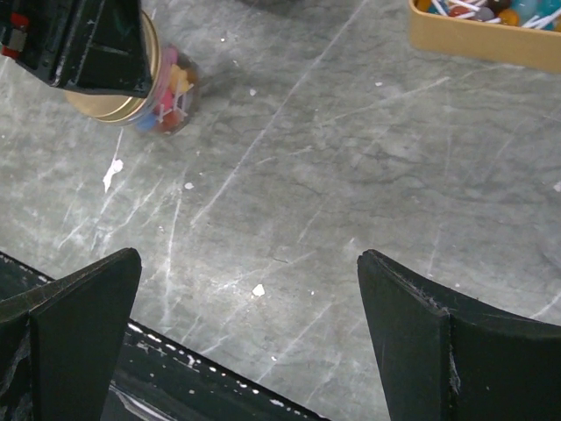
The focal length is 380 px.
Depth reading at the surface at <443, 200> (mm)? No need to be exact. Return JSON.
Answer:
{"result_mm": 268}
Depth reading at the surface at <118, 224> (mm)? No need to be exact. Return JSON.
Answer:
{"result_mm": 346}
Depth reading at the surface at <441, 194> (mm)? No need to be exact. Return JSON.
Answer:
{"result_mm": 268}
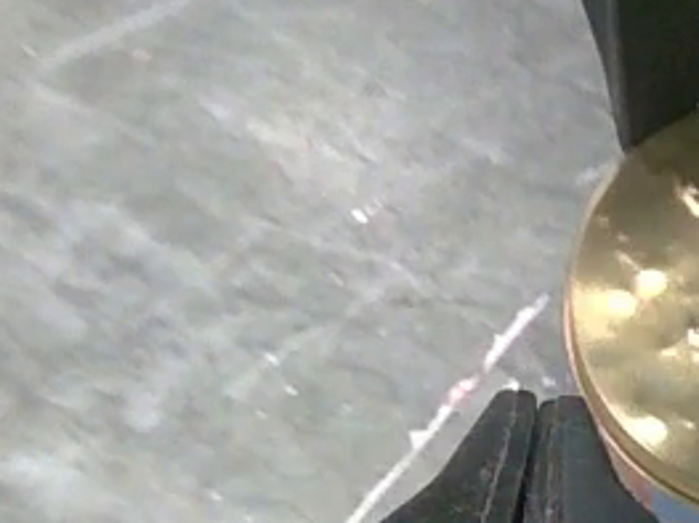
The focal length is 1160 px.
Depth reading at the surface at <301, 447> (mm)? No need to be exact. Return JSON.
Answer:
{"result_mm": 275}
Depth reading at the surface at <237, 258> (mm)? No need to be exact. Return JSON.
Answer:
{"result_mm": 296}
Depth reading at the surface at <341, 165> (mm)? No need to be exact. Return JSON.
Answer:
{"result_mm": 305}
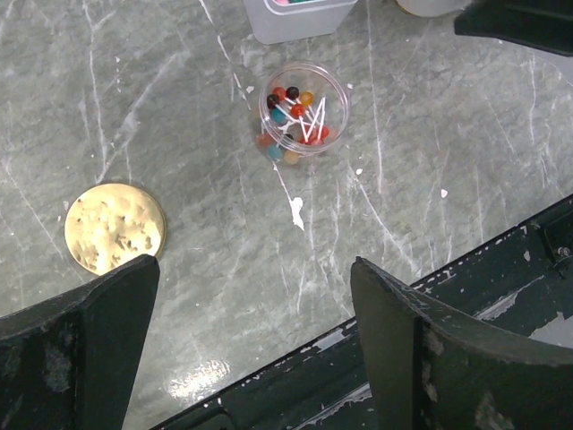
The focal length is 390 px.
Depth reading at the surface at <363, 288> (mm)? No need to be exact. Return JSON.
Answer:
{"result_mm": 130}
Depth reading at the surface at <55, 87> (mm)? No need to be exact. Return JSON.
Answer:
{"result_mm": 338}
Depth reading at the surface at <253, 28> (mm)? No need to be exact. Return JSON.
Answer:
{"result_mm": 392}
